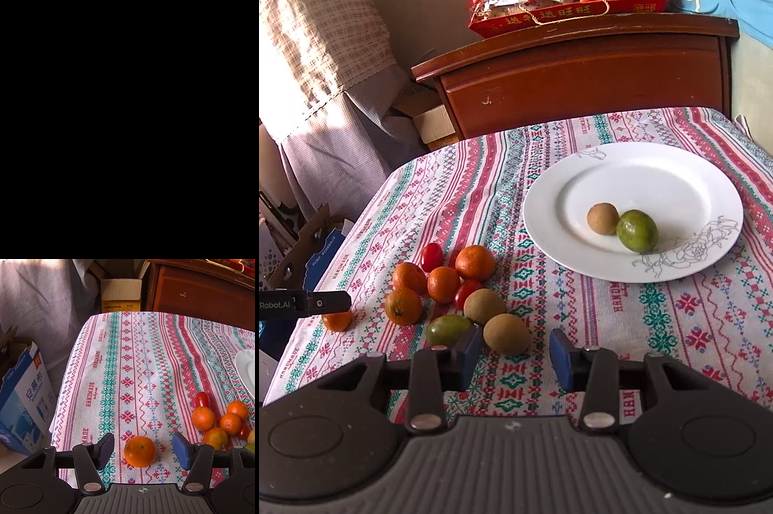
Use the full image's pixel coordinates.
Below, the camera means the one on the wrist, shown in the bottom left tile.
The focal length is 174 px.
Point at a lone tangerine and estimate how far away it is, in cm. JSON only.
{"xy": [140, 451], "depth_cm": 15.9}
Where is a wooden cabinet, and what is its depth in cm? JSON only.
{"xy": [213, 294], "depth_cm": 35.1}
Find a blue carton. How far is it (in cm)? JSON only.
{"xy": [11, 396], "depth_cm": 31.2}
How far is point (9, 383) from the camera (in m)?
0.298
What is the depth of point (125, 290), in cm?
45.5
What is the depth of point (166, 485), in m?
0.062
